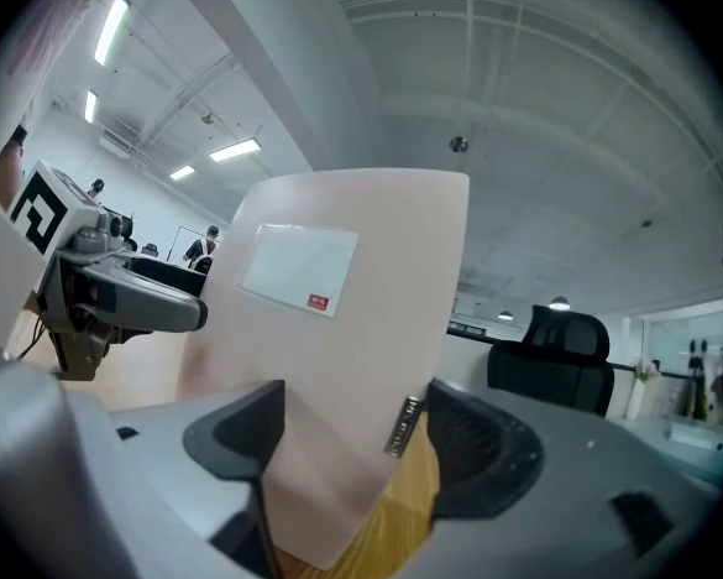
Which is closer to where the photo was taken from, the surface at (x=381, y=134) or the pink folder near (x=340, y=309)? The pink folder near (x=340, y=309) is the nearer one.
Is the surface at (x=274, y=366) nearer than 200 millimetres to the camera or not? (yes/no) Yes
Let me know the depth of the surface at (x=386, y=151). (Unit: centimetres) The camera is 240.5 centimetres from the surface at (x=386, y=151).
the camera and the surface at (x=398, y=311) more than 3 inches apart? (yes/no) Yes
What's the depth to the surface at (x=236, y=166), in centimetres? Approximately 311.3 centimetres.
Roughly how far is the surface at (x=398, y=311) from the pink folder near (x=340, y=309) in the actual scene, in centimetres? Just about 3.1 centimetres.
